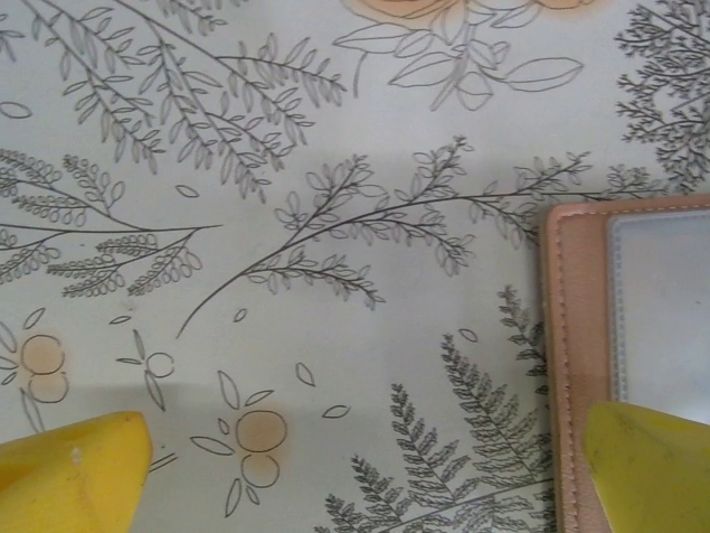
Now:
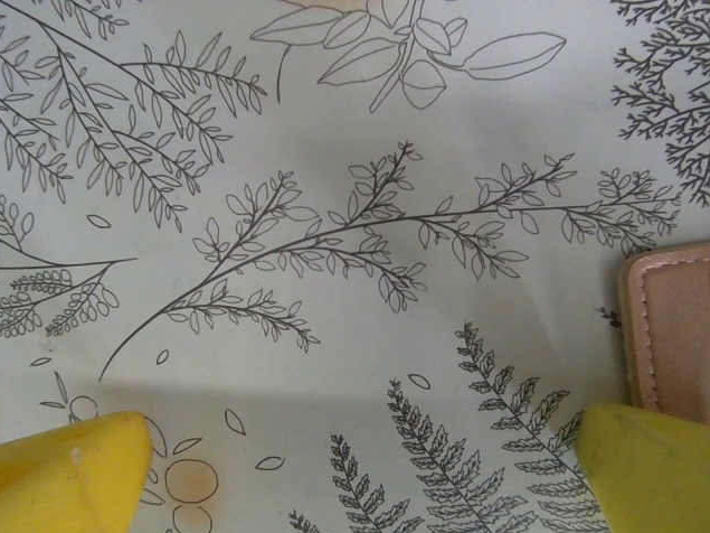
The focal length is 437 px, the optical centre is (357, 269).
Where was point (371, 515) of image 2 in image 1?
[425, 456]
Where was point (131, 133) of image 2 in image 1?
[223, 116]
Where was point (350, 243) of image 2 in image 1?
[413, 217]
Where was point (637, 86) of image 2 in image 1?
[635, 103]
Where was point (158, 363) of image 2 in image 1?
[235, 321]
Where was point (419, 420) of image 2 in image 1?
[468, 369]
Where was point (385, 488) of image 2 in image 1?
[437, 431]
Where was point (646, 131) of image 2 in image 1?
[642, 137]
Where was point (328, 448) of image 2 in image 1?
[388, 396]
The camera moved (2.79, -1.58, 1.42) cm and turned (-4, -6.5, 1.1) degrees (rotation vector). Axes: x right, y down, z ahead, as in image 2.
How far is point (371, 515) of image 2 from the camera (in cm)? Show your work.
Match in image 1: (425, 456)
Lens distortion: small
Without the rotation = (425, 456) rotated by (4, 6.5, -1.1) degrees = (478, 423)
Disparity in x = 478 - 371 = 107 px
Pixels from centre = 478 - 357 = 121 px
Depth = (focal length × move right - pixels from centre × move ahead) / disparity = (437 × 2.79 - 121 × 1.42) / 107 = (1219.23 - 171.82) / 107 = 1047.41 / 107 = 9.8 cm
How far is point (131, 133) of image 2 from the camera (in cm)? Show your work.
Match in image 1: (223, 116)
Lens distortion: small
Without the rotation = (223, 116) rotated by (4, 6.5, -1.1) degrees = (270, 88)
Disparity in x = 270 - 131 = 139 px
Pixels from centre = 270 - 357 = -87 px
Depth = (focal length × move right - pixels from centre × move ahead) / disparity = (437 × 2.79 - (-87) × 1.42) / 139 = (1219.23 - (-123.54)) / 139 = 1342.77 / 139 = 9.7 cm
